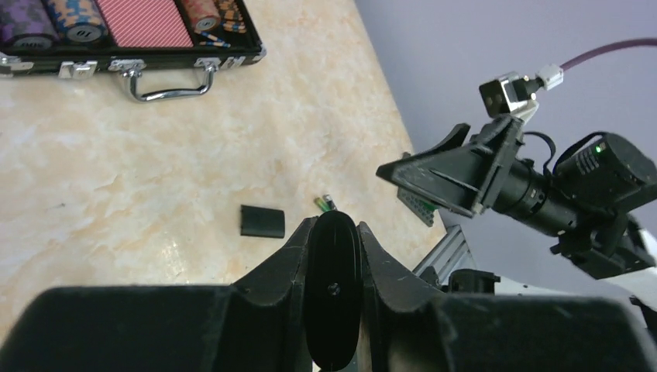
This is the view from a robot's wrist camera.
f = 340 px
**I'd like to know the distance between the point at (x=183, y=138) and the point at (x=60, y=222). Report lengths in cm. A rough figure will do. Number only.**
15

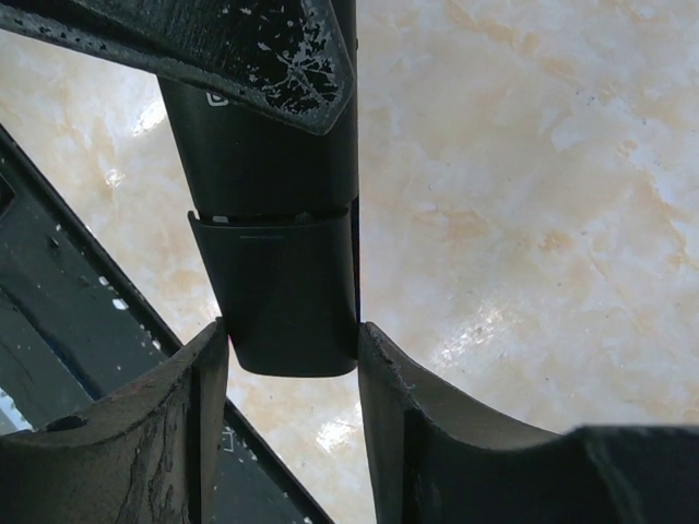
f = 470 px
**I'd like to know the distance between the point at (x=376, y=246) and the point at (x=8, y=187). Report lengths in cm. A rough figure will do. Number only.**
24

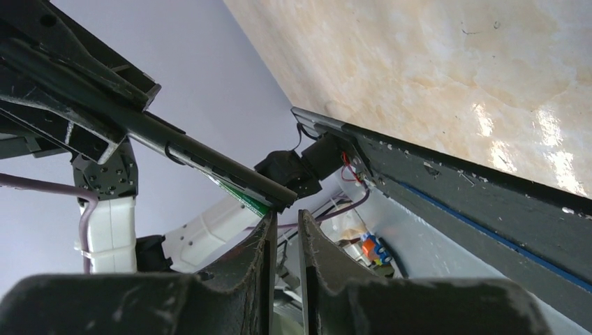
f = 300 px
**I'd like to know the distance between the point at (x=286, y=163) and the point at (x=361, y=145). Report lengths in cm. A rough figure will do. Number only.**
13

